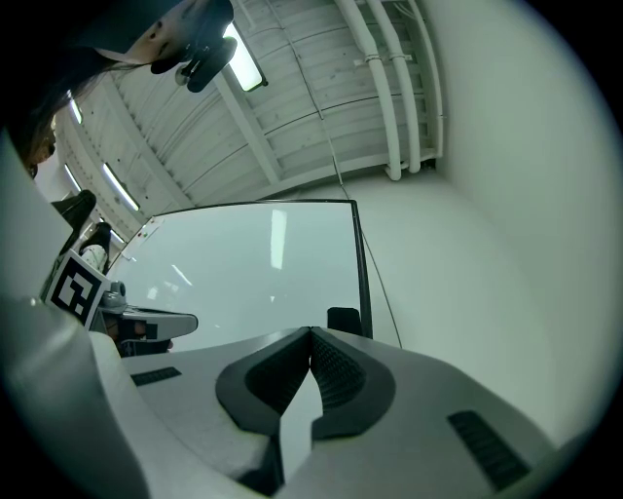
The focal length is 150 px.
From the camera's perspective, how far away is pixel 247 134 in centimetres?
111.3

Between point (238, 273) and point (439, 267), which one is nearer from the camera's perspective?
point (238, 273)

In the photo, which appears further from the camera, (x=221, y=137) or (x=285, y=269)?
(x=221, y=137)

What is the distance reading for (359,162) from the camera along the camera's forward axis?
1217mm

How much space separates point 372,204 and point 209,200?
2264mm

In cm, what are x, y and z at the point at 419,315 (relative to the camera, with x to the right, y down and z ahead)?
(41.8, 24.9, 47.2)

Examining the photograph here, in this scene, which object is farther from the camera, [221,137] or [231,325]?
[221,137]

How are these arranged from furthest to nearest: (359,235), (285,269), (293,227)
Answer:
(293,227), (359,235), (285,269)

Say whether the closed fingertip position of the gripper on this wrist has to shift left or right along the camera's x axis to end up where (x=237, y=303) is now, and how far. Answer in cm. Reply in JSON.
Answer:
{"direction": "left", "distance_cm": 15.4}

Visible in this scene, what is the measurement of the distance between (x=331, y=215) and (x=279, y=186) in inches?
50.21

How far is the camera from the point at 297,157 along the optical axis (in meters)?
1.430

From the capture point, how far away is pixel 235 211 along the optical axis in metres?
0.529

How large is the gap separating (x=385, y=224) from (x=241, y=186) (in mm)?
1779

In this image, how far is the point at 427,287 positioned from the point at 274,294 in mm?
623

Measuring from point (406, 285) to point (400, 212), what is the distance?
1.733 ft

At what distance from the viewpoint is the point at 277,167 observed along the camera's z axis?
4.834 ft

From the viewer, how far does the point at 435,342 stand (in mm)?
384

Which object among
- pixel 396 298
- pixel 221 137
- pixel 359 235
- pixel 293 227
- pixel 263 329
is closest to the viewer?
pixel 263 329

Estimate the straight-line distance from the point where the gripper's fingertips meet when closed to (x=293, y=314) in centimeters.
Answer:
17.8

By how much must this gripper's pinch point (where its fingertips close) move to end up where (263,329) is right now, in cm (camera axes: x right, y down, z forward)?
(-8.3, 9.5, 14.5)

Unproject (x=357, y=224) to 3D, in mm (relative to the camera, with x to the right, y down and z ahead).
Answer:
(135, -77, 414)

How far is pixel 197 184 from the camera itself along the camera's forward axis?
1.754 meters

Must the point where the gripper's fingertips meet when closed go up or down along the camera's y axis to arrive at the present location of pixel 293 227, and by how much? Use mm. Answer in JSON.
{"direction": "up", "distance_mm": 123}

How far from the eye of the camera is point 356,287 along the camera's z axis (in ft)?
0.954

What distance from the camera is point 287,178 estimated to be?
1449 mm

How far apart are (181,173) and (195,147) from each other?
557 millimetres

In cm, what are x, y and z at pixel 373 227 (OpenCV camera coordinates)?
(38.4, -14.6, 87.0)
